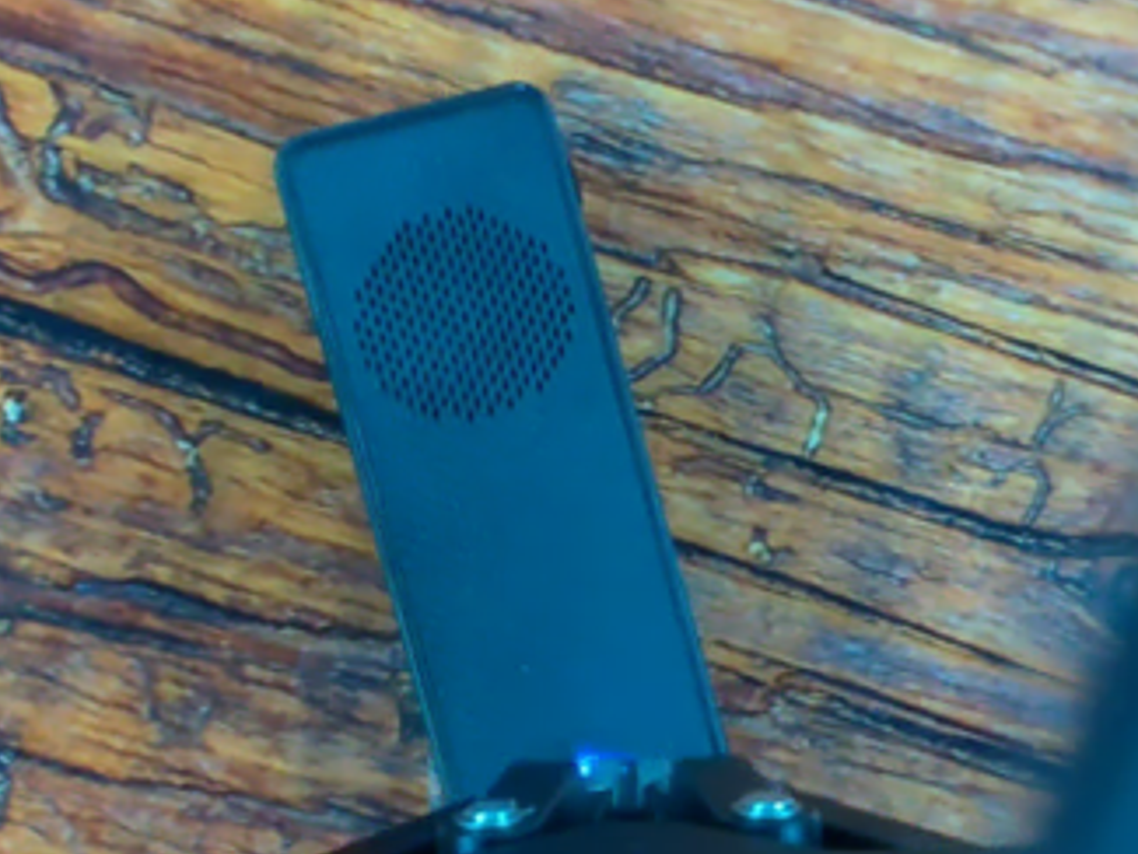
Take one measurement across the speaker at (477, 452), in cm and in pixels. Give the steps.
Real span ~ 5.8 cm
Endpoints: (362, 484), (633, 411)
Span in the image = sqrt((633 - 362)**2 + (484 - 411)**2) = 281 px
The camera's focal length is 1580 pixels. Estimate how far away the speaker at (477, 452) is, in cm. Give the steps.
Depth = focal length * real span / span in the image = 1580 * 5.8 / 281 = 32.6 cm
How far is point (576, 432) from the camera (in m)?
0.33
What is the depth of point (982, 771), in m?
0.39
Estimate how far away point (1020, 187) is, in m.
0.39
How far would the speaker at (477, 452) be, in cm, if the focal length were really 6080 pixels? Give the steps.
Depth = focal length * real span / span in the image = 6080 * 5.8 / 281 = 125.5 cm
